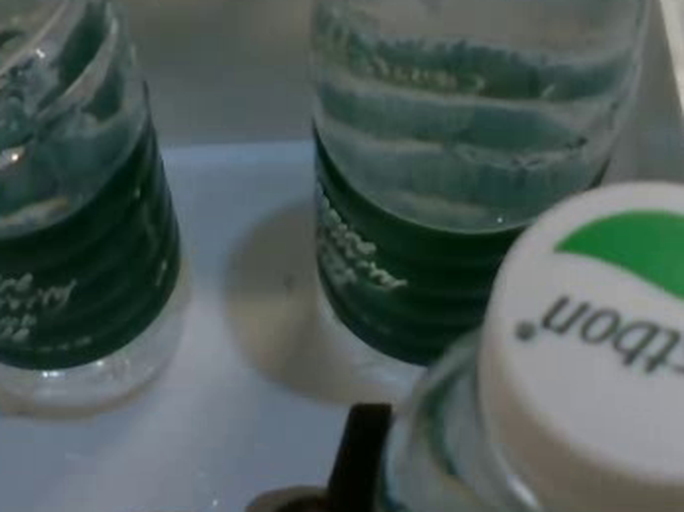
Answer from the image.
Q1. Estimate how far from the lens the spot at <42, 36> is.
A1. Approx. 19.8cm

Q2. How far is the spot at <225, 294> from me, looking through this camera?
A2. Approx. 32.6cm

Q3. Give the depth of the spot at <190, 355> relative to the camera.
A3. Approx. 31.8cm

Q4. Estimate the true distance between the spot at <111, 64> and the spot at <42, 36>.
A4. Approx. 2.0cm

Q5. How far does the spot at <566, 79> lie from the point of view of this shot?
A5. Approx. 19.8cm

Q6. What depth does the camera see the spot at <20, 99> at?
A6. Approx. 20.3cm

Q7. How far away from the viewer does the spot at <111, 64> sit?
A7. Approx. 21.7cm

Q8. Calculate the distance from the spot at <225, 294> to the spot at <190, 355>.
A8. Approx. 2.0cm

